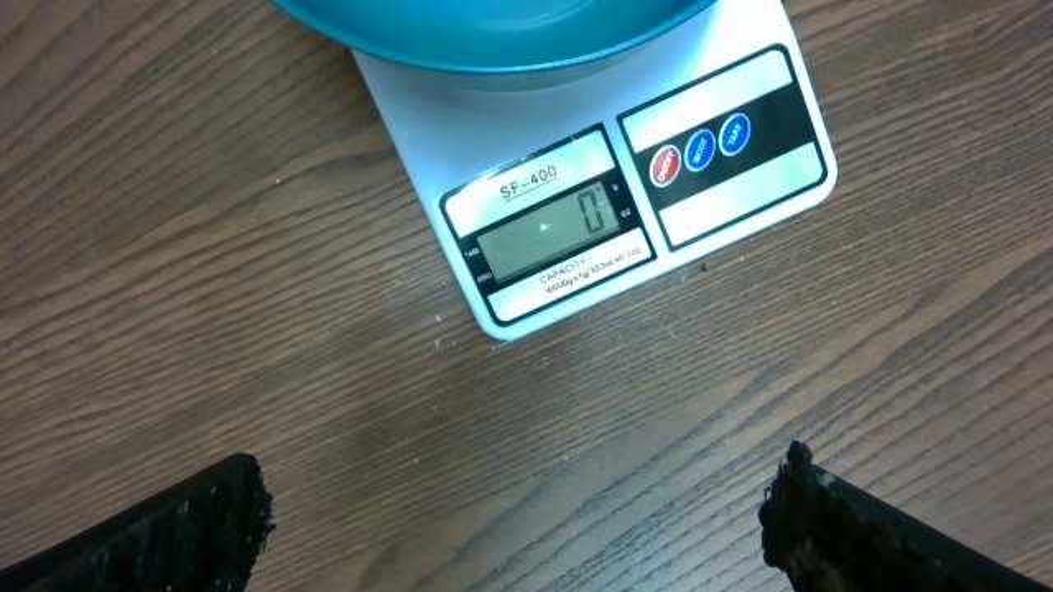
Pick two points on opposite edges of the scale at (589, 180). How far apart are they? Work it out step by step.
Physical span ~ 15.1 cm
Edge pixels: (423, 202), (794, 36)
Apparent span = sqrt((794 - 423)**2 + (202 - 36)**2) = 406 px
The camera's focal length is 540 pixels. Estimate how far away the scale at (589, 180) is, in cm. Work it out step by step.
Depth = focal length * physical span / apparent span = 540 * 15.1 / 406 = 20.1 cm
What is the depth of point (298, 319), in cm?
22.4
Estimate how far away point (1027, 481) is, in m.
0.228
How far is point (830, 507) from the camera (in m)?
0.081
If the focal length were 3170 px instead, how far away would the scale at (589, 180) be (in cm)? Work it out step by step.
Depth = focal length * physical span / apparent span = 3170 * 15.1 / 406 = 117.9 cm
